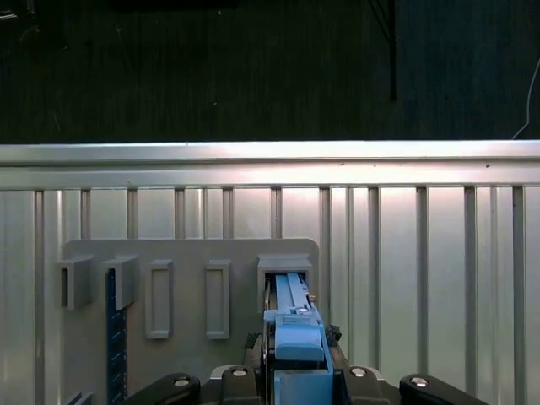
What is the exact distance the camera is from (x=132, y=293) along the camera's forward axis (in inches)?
10.27

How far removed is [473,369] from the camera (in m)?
0.272

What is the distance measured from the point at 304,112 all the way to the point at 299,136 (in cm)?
7.8

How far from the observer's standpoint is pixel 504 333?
0.891ft

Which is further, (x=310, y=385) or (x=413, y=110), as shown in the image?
(x=413, y=110)

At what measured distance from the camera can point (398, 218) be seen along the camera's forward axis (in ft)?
0.899

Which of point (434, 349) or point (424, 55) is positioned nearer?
point (434, 349)

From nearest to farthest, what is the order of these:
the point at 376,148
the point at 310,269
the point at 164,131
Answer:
the point at 310,269 → the point at 376,148 → the point at 164,131

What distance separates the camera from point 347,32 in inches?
42.36

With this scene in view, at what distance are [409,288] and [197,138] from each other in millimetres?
917

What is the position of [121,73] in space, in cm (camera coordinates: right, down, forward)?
(-48.5, -43.1, 107.7)

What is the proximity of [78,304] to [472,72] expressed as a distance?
4.180ft

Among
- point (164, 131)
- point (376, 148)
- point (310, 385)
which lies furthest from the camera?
point (164, 131)

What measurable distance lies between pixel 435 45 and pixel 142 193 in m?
1.164

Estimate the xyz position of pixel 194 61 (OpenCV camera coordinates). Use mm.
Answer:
(-245, -470, 1074)

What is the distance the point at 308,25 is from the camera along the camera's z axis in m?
1.076

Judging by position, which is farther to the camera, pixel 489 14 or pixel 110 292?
pixel 489 14

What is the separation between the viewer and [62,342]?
27.3 centimetres

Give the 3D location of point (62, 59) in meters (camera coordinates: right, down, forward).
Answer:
(-0.682, -0.481, 1.081)

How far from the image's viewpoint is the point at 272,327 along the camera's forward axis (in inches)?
5.36

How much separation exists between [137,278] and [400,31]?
116.4 cm

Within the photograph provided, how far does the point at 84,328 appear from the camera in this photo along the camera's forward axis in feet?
0.878

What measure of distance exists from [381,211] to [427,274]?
0.211 feet
